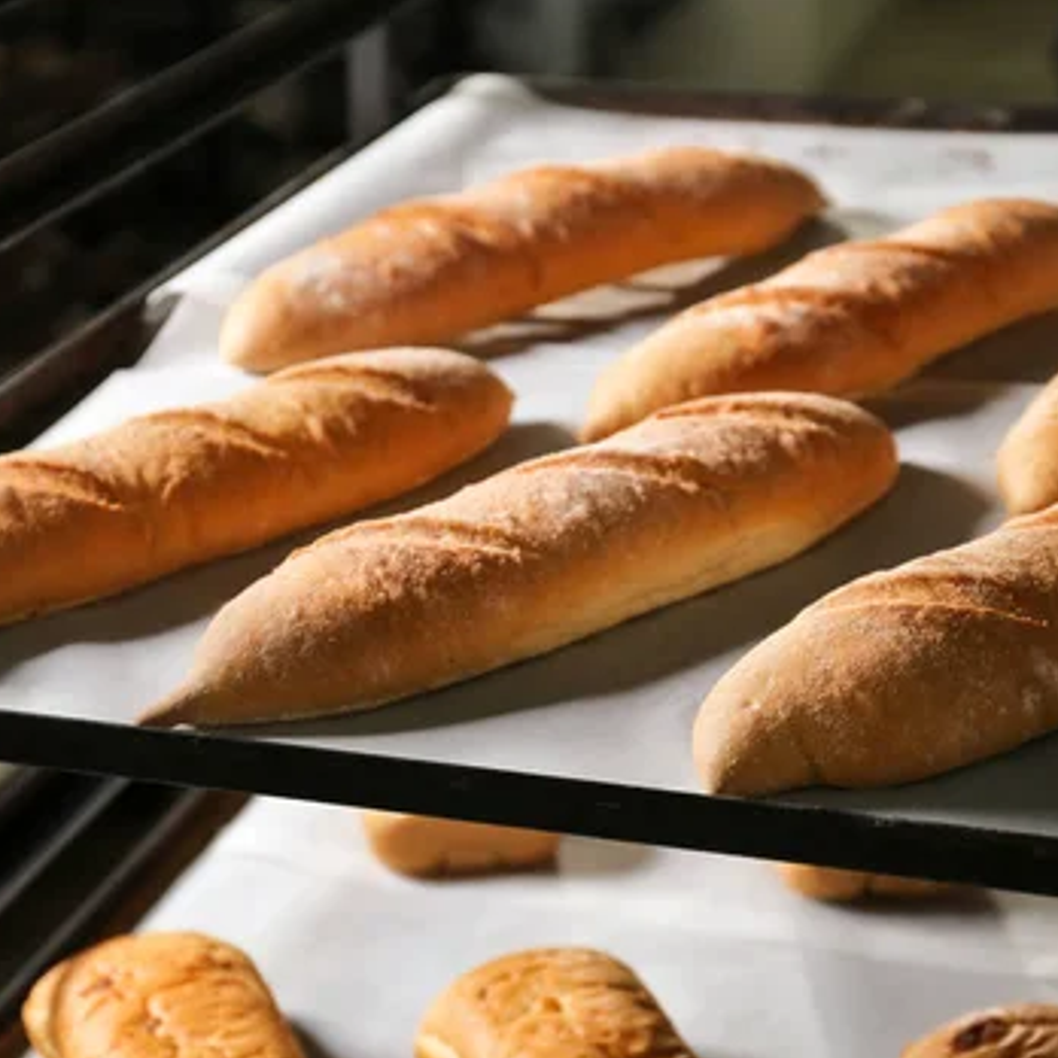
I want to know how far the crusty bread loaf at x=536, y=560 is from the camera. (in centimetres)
97.8 cm.

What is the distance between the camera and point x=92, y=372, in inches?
46.2 in.

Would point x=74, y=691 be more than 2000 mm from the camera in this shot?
Nope.

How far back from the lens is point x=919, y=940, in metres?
1.157 m.

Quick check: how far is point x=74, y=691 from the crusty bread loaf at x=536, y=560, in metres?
0.135 m.

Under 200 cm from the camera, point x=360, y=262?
Yep.

